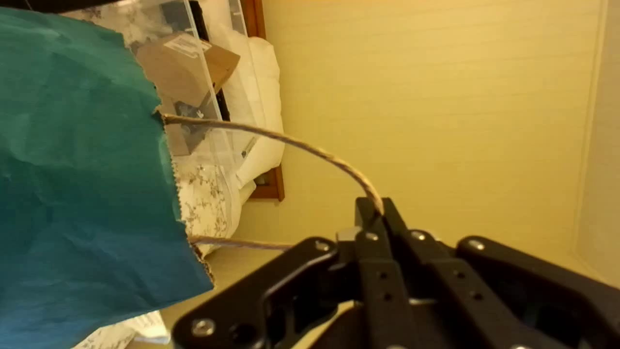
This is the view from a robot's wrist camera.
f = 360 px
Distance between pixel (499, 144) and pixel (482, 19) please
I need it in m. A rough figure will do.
0.5
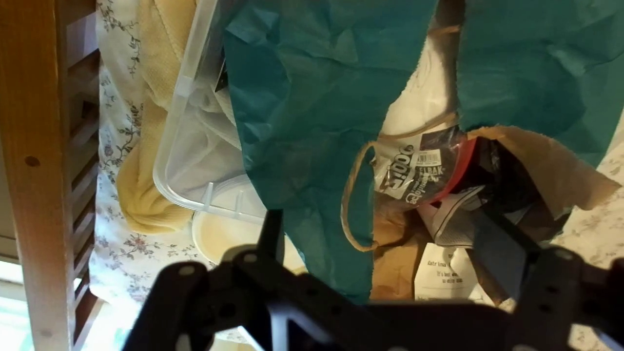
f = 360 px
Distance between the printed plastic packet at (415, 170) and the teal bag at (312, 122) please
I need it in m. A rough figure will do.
0.1
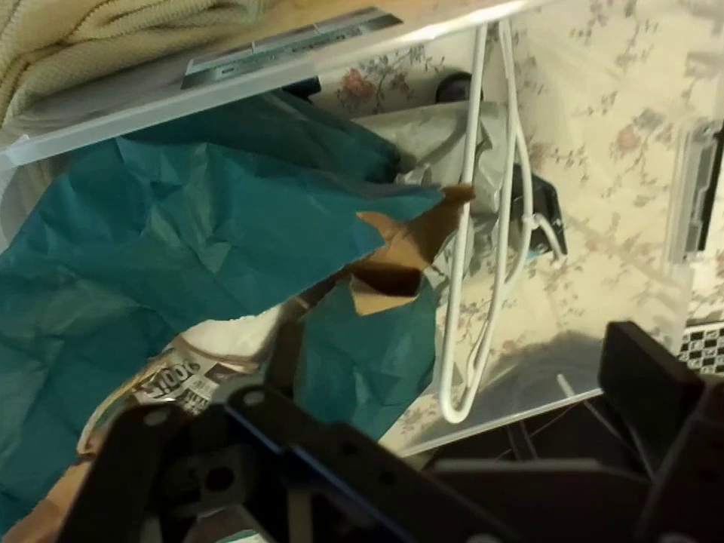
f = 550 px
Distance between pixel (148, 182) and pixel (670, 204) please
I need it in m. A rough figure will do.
0.7
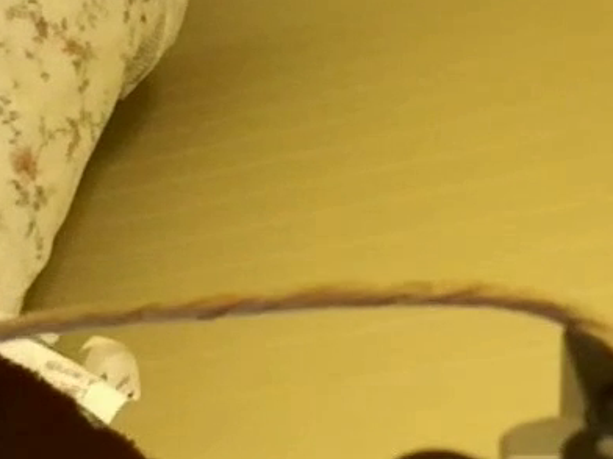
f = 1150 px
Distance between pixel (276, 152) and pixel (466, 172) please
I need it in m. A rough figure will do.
0.3
